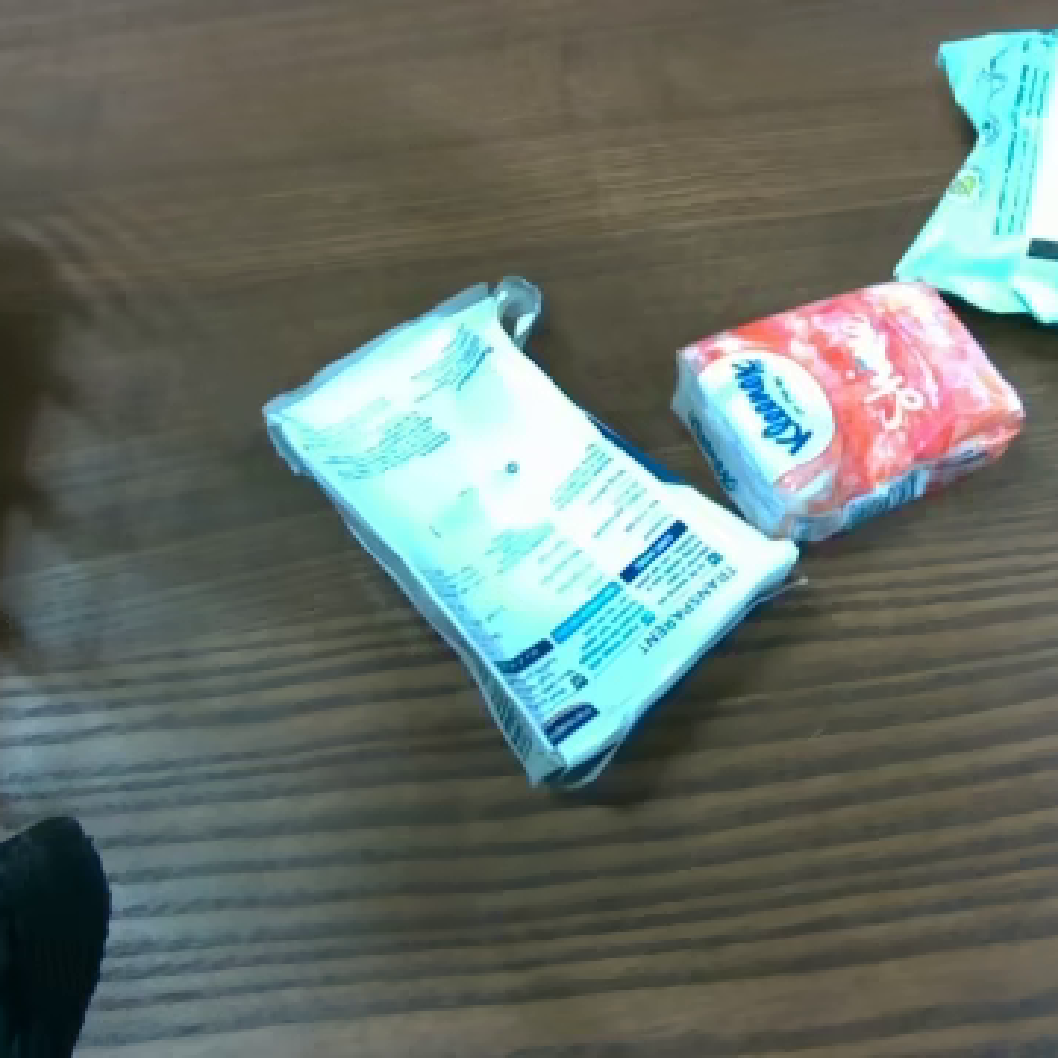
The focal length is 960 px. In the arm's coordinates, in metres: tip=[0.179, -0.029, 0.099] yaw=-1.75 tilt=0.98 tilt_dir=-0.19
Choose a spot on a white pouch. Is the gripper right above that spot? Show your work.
White pouch: at (580, 571)
Spot straight below the gripper: (587, 976)
Offset right in the image: about -0.002 m
Offset up in the image: about 0.080 m
Image right, in the arm's axes = (cos(yaw), sin(yaw)) = (cos(-1.75), sin(-1.75)) = (-0.178, -0.984)
Image up, in the arm's axes = (-sin(yaw), cos(yaw)) = (0.984, -0.178)
Move = offset right * image right + offset up * image up = -0.002 * (-0.178, -0.984) + 0.080 * (0.984, -0.178) = (0.079, -0.012) m
Target = tip + move = (0.179, -0.029) + (0.079, -0.012) = (0.258, -0.041) m
Length of the move = sqrt(0.079^2 + (-0.012)^2) = 0.080 m
Lined up (within 0.02 m)? 0.080 >= 0.02, so no
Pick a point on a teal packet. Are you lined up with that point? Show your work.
Teal packet: at (1050, 239)
Spot straight below the gripper: (587, 976)
Offset right in the image: about 0.130 m
Offset up in the image: about 0.188 m
Image right, in the arm's axes = (cos(yaw), sin(yaw)) = (cos(-1.75), sin(-1.75)) = (-0.178, -0.984)
Image up, in the arm's axes = (-sin(yaw), cos(yaw)) = (0.984, -0.178)
Move = offset right * image right + offset up * image up = 0.130 * (-0.178, -0.984) + 0.188 * (0.984, -0.178) = (0.162, -0.161) m
Target = tip + move = (0.179, -0.029) + (0.162, -0.161) = (0.341, -0.190) m
Length of the move = sqrt(0.162^2 + (-0.161)^2) = 0.228 m
Lined up (within 0.02 m)? 0.228 >= 0.02, so no
